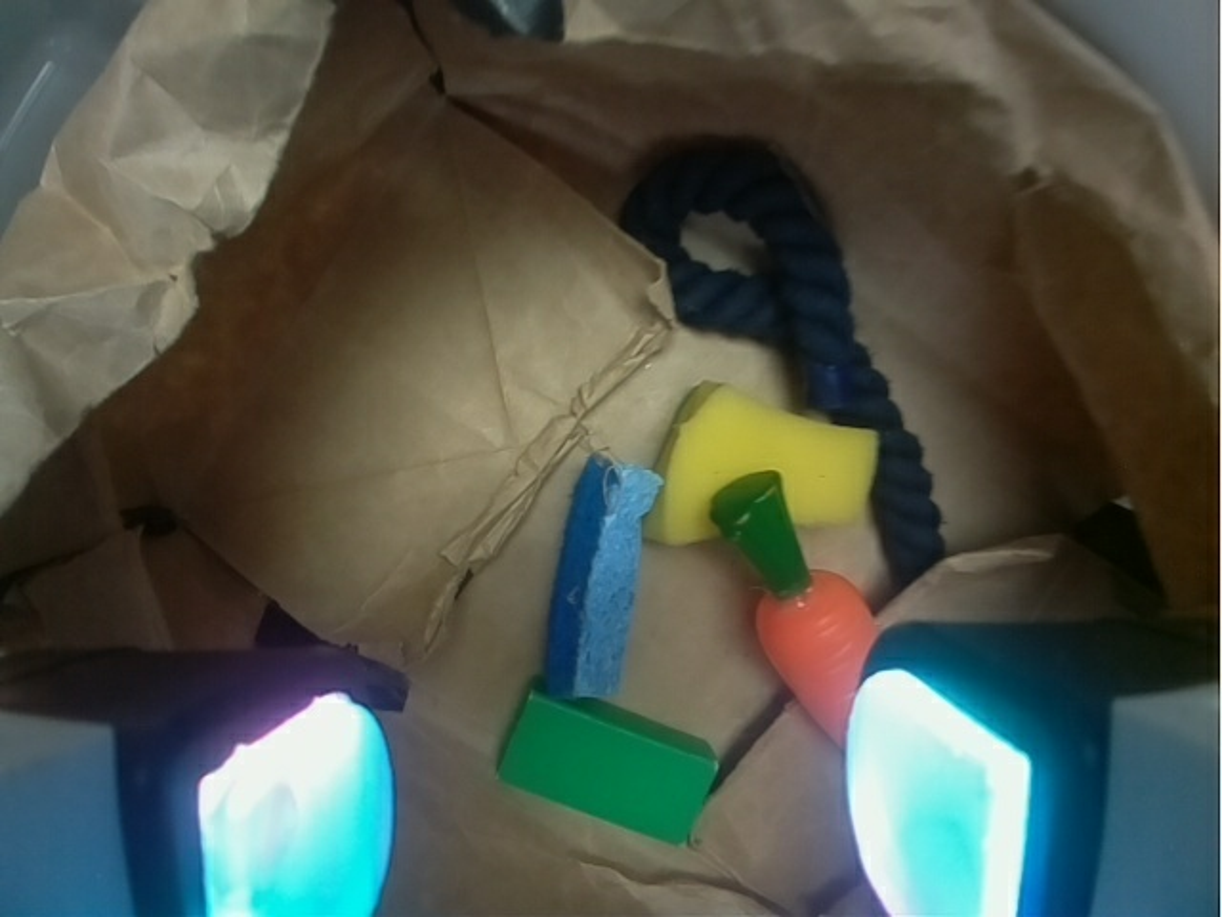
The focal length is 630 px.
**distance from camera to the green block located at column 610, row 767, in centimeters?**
18.2 cm

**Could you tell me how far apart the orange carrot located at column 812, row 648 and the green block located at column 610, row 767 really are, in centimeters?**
6.9 cm

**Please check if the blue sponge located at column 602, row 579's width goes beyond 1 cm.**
Yes

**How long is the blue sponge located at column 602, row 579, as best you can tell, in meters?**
0.064 m

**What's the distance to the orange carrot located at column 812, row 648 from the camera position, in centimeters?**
16.0 cm

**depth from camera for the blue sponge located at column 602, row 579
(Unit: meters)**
0.165 m

